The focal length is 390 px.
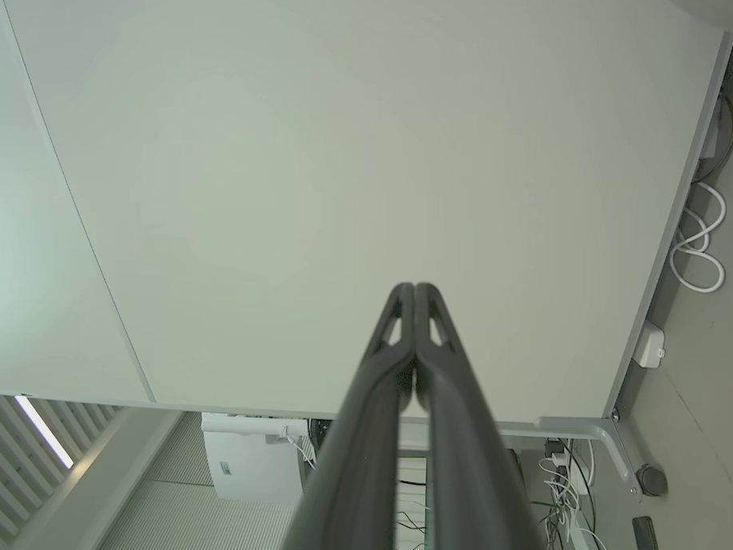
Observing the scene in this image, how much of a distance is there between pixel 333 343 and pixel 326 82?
20.98 inches

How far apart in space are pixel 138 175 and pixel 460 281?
0.634 m

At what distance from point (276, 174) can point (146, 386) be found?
0.691 metres

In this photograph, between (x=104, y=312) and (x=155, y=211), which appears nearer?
(x=155, y=211)

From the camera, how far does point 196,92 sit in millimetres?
671

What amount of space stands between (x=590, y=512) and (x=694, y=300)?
827mm

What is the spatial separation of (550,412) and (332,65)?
89.2cm

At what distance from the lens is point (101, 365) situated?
1.036 m

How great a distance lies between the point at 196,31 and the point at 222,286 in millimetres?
464

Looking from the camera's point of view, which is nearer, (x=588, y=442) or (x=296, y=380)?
(x=296, y=380)

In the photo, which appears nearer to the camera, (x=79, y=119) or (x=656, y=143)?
(x=656, y=143)

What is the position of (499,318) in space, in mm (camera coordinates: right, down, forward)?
(283, 92, 801)

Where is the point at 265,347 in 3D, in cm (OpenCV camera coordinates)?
(-22.8, 16.7, 93.1)

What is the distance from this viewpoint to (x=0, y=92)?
0.719 m

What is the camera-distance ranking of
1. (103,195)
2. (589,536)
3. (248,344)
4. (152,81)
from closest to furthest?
(152,81), (103,195), (248,344), (589,536)

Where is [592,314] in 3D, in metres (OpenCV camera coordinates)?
(0.472, 0.083, 0.761)

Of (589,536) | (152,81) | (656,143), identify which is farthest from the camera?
(589,536)

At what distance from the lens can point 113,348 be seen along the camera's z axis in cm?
99.9

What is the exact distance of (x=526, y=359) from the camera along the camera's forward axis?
0.842m

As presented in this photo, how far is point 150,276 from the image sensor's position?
0.872 meters

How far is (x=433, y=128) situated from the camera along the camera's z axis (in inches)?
25.13

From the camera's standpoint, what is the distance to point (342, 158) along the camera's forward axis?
68.8 centimetres

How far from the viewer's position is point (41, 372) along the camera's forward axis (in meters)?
1.084
